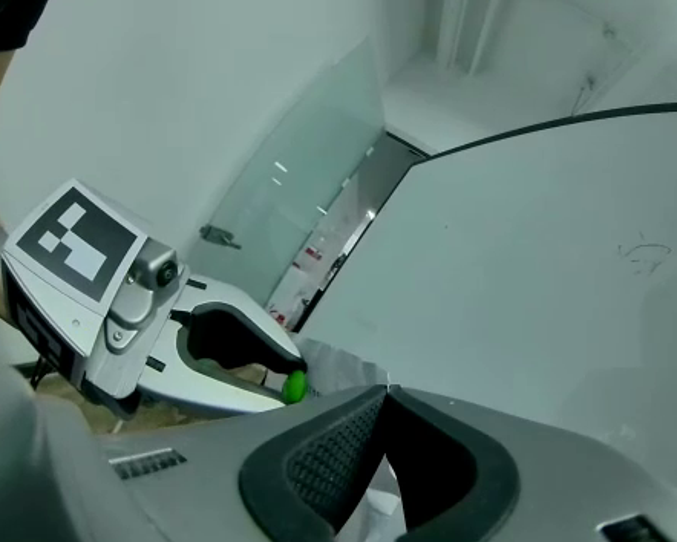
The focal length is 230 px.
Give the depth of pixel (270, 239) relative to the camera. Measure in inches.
58.3 in
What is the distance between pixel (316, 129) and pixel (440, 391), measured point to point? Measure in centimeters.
139.2 cm
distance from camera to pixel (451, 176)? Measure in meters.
0.486 m
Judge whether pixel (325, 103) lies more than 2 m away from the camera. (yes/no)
no
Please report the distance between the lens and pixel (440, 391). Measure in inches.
9.4 in
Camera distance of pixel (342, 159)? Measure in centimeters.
159.5 cm
